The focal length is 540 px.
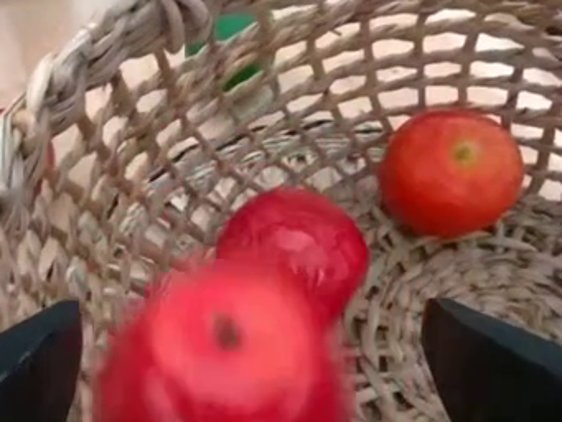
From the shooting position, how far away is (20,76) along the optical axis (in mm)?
401

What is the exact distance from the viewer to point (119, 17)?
0.550 feet

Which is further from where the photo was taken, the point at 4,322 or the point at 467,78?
the point at 467,78

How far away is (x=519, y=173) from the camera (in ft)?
1.02

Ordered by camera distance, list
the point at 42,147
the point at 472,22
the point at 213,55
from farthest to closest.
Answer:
the point at 472,22 → the point at 213,55 → the point at 42,147

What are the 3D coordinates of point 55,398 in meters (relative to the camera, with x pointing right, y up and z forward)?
(-0.039, -0.032, 0.086)

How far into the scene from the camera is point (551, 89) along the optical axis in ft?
1.00

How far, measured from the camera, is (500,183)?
0.30 metres

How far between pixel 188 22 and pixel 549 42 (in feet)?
0.61

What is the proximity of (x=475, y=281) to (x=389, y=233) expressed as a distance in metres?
0.06

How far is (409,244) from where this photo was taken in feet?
1.09

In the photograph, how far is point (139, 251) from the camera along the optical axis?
0.837 feet

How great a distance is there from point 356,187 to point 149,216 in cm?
13.7

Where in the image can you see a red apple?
(223, 391)

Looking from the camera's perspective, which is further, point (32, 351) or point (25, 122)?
point (25, 122)

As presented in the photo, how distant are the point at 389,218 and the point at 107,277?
0.18m

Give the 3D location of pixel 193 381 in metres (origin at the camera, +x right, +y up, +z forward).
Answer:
(-0.020, -0.038, 0.117)

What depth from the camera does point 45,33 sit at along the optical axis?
42.7cm
